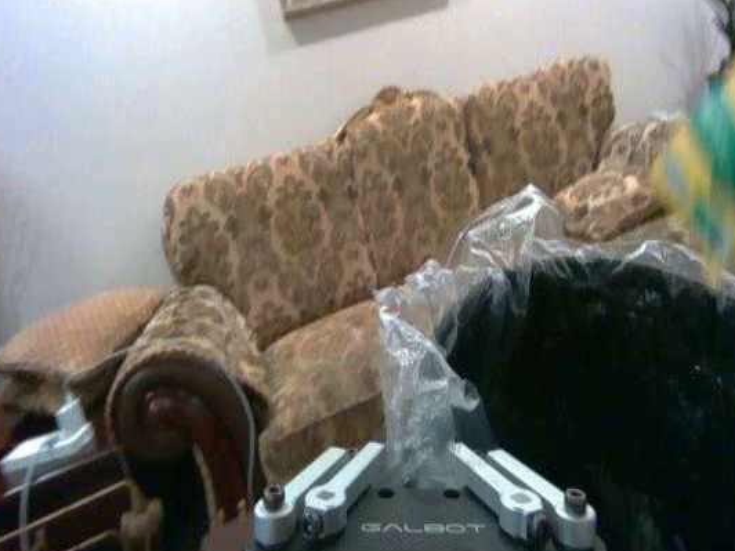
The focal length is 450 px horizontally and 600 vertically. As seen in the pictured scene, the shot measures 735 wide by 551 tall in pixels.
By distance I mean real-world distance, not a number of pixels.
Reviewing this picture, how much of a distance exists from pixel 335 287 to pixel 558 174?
3.567ft

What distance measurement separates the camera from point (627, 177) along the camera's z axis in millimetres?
1728

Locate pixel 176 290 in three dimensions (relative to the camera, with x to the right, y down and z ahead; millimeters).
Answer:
(-719, 43, 1712)

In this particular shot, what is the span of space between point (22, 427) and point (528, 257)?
1.703 metres

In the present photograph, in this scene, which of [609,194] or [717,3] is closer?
[609,194]

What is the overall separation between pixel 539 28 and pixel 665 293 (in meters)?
2.375

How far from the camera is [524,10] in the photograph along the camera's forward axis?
2298 mm

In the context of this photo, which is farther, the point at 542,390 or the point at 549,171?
the point at 549,171

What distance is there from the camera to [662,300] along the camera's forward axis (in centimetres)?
29.0

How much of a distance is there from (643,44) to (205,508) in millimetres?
2804

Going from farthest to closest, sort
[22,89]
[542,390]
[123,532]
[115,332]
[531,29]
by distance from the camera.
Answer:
1. [531,29]
2. [22,89]
3. [115,332]
4. [123,532]
5. [542,390]

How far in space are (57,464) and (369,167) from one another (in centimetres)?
129.5

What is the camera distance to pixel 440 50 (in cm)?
221.3

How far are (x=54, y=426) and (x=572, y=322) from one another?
1624mm

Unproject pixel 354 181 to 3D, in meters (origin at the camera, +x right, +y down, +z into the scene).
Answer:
(-0.054, -0.293, 1.874)

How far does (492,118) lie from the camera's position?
6.522ft

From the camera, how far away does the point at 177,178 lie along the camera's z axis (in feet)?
6.478

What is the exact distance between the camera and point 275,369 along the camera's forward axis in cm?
151.3

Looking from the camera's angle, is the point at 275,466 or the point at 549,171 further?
the point at 549,171

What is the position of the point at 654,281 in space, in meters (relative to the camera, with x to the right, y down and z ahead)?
(0.194, 0.003, 0.293)

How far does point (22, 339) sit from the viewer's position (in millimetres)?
1534

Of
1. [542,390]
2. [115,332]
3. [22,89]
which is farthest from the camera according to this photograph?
[22,89]

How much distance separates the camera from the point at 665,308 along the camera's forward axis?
29.0 centimetres
